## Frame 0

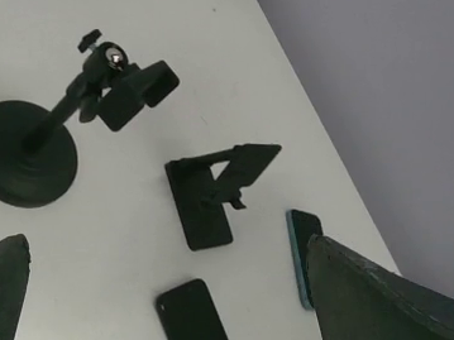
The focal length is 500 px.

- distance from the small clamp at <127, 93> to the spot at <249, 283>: 346 millimeters
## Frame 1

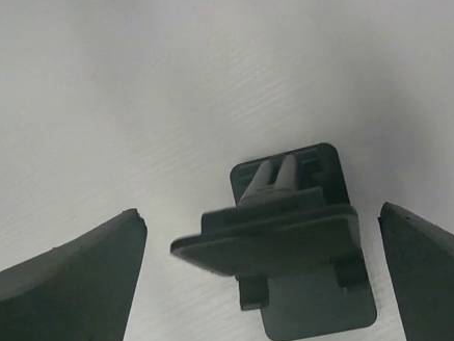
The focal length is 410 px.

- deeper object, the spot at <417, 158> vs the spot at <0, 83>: The spot at <0, 83>
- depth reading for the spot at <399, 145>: 239 millimeters
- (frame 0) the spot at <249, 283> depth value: 616 millimeters
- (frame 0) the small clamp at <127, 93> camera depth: 348 millimeters
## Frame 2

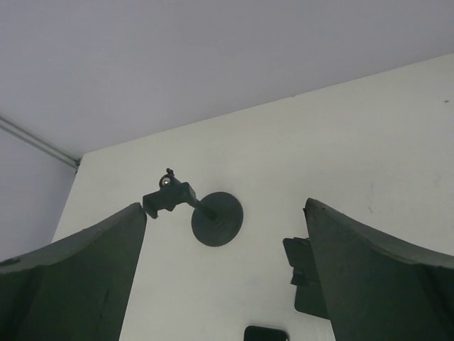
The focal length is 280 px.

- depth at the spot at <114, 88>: 642 millimeters
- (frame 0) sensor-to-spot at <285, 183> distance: 751 millimeters
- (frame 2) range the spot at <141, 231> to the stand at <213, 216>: 403 millimeters
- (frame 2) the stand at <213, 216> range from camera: 542 millimeters
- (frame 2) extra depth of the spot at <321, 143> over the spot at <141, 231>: 390 millimeters
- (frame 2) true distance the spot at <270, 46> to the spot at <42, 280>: 539 millimeters
